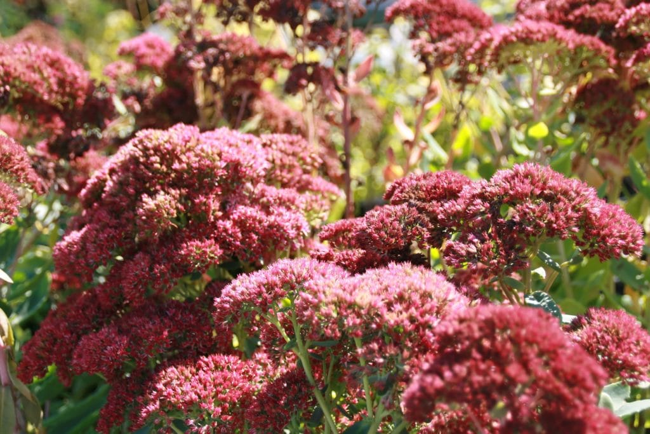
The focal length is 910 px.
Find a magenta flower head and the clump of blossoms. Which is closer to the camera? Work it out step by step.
Magenta flower head: pixel (190, 207), depth ≈ 49.1 cm
Clump of blossoms: pixel (484, 223), depth ≈ 41.8 cm
Depths: 41.8 < 49.1
Closer to the camera: clump of blossoms
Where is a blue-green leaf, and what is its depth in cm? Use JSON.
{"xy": [544, 303], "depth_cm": 42.8}
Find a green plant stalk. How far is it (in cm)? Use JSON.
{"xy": [364, 379], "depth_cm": 38.2}
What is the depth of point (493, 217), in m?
0.420
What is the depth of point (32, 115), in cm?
61.1
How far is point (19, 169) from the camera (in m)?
0.477
